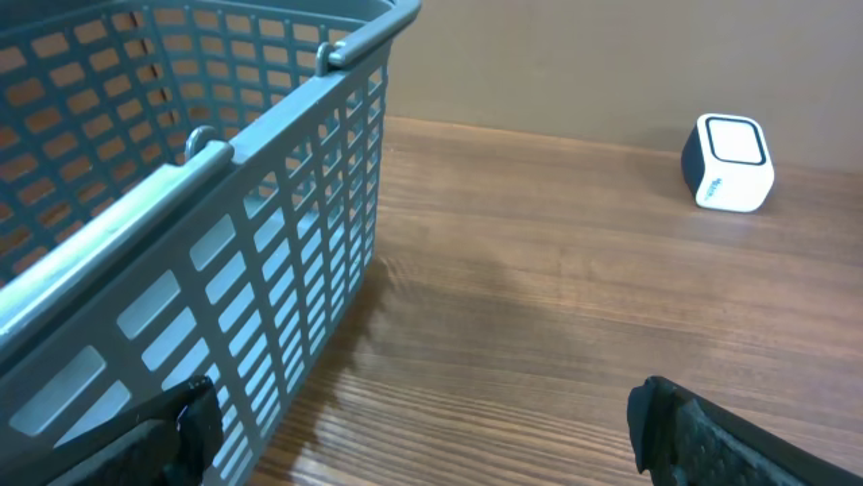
Please report the distance between the fingertips and the grey basket @ (x=196, y=282). (Unit: cm) Answer: 13.2 cm from the fingertips.
